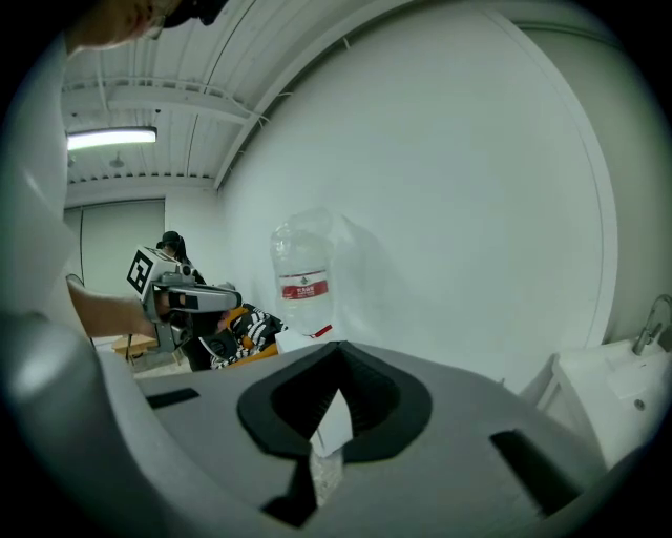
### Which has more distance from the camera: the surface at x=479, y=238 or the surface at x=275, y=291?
the surface at x=275, y=291

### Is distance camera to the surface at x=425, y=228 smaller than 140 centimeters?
yes

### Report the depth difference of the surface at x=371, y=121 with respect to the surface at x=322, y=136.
roughly -20.6 centimeters

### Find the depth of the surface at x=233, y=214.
roughly 203.4 centimeters

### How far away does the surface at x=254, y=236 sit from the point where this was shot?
roughly 159.7 centimeters

